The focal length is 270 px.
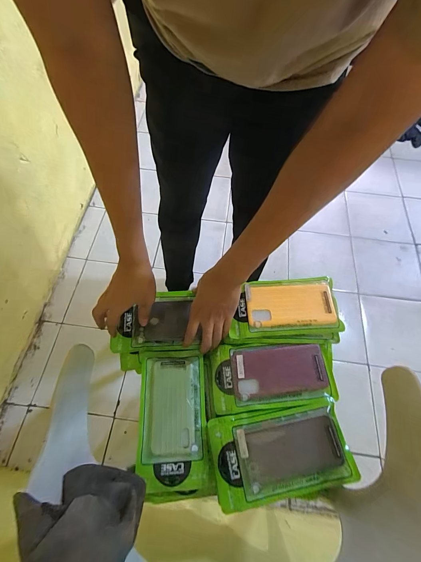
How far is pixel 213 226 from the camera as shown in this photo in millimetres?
1274

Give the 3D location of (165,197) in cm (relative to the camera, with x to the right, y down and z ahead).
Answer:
(-11.0, -20.2, 65.0)

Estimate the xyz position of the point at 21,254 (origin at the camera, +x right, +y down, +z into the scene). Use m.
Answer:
(-0.654, -0.091, 0.933)

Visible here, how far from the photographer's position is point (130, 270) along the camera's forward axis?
40.3 cm

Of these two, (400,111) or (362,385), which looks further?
(362,385)

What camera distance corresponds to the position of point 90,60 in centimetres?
27.6

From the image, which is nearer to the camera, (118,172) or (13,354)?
(118,172)

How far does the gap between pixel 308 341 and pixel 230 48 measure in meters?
0.453

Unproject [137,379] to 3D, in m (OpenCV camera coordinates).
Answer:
(-0.263, 0.352, 0.965)

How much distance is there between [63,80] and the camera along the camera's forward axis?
0.282 m

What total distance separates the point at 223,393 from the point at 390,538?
26.5cm

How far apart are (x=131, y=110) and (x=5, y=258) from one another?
79.9 centimetres

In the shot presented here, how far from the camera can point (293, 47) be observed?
0.299 m

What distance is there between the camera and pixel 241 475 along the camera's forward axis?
1.311 feet

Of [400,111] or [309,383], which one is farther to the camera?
[309,383]

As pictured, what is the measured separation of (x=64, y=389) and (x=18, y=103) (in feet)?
3.099

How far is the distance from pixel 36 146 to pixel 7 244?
367 mm

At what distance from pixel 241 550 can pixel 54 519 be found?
41.3 centimetres

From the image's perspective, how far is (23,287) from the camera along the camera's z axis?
0.958m

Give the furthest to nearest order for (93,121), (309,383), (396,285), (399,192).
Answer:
(399,192)
(396,285)
(309,383)
(93,121)

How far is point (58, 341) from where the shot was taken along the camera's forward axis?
1.042 metres

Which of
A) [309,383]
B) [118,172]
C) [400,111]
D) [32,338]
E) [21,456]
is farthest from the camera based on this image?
[32,338]

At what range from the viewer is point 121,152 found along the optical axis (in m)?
0.339
